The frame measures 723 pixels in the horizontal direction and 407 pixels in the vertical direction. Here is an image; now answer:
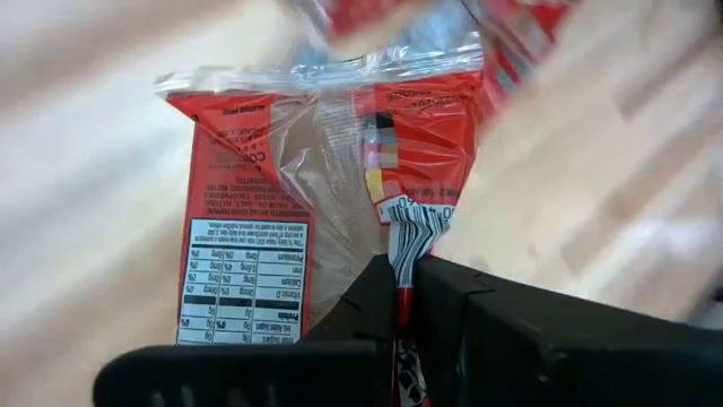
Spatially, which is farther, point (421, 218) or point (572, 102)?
point (572, 102)

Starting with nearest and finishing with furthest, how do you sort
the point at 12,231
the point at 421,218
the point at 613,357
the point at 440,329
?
the point at 613,357, the point at 440,329, the point at 421,218, the point at 12,231

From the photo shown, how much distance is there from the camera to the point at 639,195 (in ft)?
1.300

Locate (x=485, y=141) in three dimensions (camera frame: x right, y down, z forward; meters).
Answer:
(0.107, -0.058, 0.325)

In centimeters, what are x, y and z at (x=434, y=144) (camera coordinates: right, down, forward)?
(2.1, -1.9, 11.1)

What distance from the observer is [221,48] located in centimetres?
27.2

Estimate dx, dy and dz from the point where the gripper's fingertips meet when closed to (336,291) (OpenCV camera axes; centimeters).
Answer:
(-1.9, 0.7, 0.6)

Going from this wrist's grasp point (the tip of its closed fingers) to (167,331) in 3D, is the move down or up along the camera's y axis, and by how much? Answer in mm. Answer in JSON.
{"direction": "down", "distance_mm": 71}

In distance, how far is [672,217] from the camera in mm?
415

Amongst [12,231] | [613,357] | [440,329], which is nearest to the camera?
[613,357]

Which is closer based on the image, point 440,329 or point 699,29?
point 440,329

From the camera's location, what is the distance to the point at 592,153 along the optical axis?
0.372 m

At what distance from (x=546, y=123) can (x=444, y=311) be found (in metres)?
0.339

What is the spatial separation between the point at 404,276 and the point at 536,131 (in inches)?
12.23

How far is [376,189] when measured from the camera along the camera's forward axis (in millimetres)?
107

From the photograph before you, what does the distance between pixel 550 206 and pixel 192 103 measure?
1.084 feet

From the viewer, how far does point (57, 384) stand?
23.9 centimetres

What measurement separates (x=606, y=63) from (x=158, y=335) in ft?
1.583

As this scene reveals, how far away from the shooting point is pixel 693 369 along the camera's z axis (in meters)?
0.034

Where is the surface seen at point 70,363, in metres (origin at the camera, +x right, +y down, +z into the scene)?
(-0.196, 0.104, 0.241)

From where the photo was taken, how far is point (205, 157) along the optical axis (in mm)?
128

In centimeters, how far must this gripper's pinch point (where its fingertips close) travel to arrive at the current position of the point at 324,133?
5.1

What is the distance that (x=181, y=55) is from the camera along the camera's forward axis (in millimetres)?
263

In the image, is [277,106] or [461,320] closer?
[461,320]

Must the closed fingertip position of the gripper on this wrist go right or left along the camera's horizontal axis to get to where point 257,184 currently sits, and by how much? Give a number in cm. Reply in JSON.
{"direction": "left", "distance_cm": 4.7}

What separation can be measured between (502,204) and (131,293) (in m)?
0.305

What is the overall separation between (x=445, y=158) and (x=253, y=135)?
6.5cm
